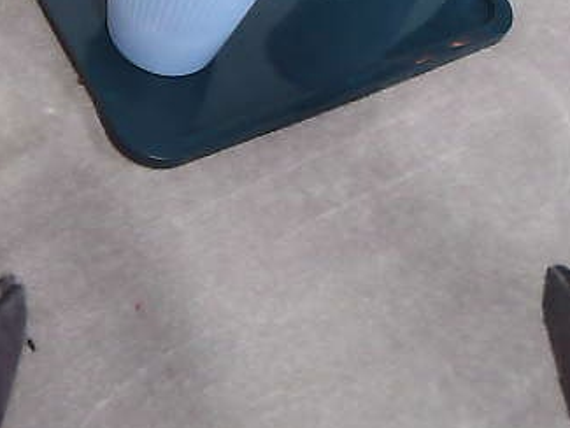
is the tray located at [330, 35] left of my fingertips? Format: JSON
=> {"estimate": false}
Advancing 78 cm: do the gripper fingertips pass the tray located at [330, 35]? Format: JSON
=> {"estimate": true}
